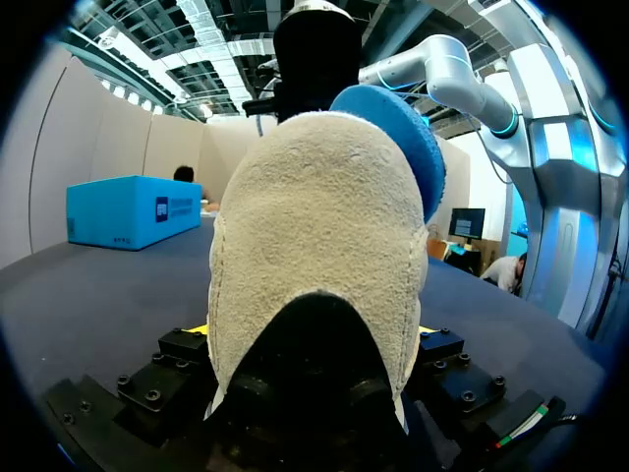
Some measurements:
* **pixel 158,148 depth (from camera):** 174 cm.
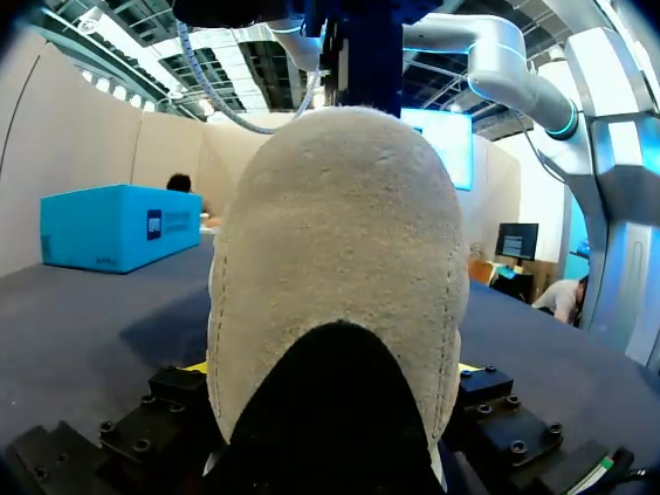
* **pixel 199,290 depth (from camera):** 28 cm.
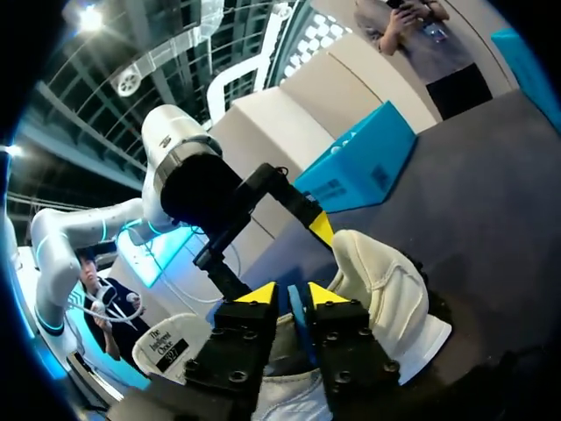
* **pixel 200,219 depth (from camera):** 16 cm.
